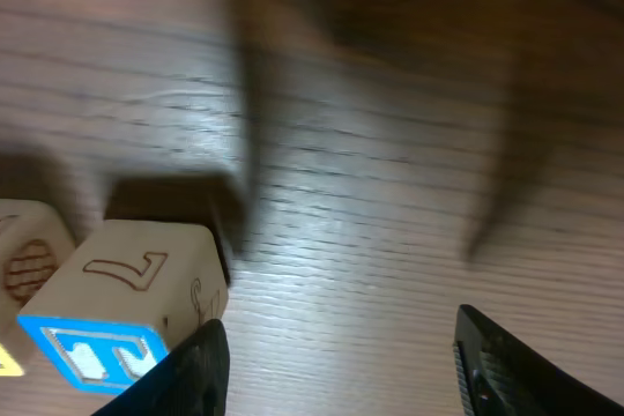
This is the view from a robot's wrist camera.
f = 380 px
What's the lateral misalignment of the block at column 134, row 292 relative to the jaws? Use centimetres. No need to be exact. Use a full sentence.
To line the gripper up with the block at column 134, row 292, it needs to move 4 centimetres left.
